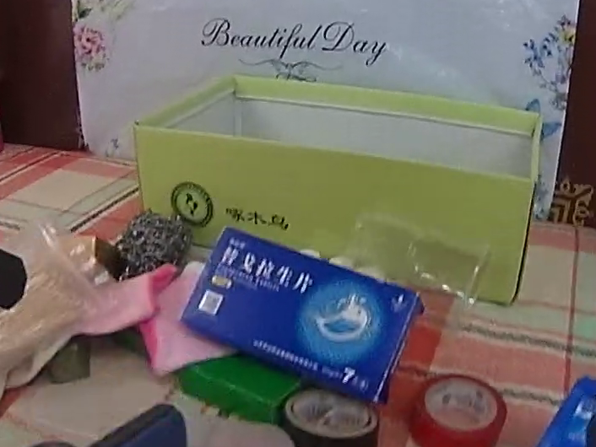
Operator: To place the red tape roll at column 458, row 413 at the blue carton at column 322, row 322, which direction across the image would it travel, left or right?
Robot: Left
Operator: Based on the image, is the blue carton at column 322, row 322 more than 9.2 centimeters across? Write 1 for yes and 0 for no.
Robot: 0
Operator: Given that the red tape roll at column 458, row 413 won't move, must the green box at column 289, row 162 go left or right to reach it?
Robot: Right
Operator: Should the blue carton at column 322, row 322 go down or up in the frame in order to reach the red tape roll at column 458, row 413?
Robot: Down
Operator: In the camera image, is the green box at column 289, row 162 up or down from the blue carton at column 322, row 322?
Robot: Up
